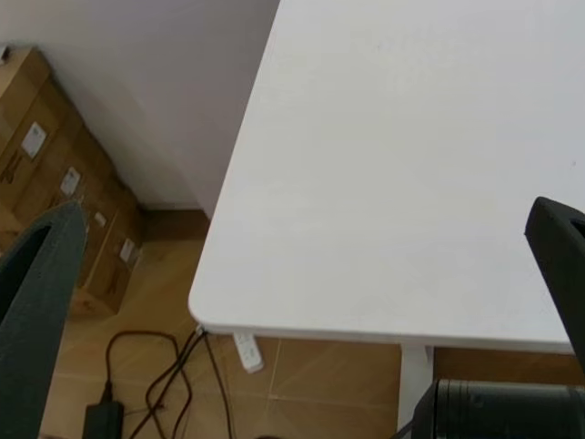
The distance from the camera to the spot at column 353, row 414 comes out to 47 inches.
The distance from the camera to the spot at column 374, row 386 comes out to 48 inches.
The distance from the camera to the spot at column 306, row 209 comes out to 22 inches.
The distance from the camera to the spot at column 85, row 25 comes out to 44 inches.
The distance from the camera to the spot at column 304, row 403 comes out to 48 inches.
